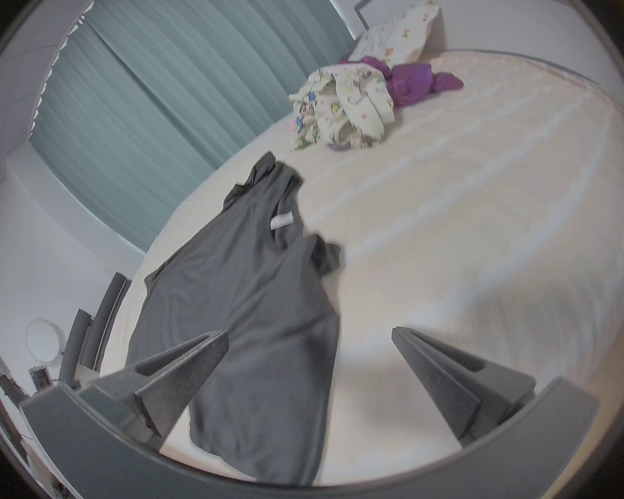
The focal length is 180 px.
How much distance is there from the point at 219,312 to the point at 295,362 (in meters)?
0.134

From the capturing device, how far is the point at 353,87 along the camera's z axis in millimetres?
223

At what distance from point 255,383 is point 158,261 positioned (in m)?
0.750

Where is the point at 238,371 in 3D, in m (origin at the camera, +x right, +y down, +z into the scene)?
(-0.064, 0.109, 0.135)

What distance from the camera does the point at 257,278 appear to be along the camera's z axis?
185mm

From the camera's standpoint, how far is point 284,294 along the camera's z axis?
0.503 ft

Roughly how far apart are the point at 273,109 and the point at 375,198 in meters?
1.548

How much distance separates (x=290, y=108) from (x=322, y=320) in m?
1.645

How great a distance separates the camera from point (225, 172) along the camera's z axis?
0.828 meters

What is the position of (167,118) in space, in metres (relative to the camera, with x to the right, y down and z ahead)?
(-1.215, -1.100, 1.009)

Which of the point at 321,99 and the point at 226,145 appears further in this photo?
the point at 226,145

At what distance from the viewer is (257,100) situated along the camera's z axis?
1.127m

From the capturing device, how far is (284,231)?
0.733 feet

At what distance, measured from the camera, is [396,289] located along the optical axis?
11.8 centimetres

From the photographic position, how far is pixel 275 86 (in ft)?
3.545

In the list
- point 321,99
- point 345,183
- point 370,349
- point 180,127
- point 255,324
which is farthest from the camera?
point 180,127

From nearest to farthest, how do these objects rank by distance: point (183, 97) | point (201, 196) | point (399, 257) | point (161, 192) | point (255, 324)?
point (399, 257), point (255, 324), point (201, 196), point (183, 97), point (161, 192)

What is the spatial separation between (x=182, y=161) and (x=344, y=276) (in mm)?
1889

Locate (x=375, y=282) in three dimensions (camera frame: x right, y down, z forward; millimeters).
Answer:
(47, 25, 129)

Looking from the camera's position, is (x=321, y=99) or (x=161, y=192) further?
(x=161, y=192)

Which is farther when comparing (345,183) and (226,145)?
(226,145)

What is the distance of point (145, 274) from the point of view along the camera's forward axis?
636 mm

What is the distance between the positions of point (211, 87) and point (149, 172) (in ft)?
3.378
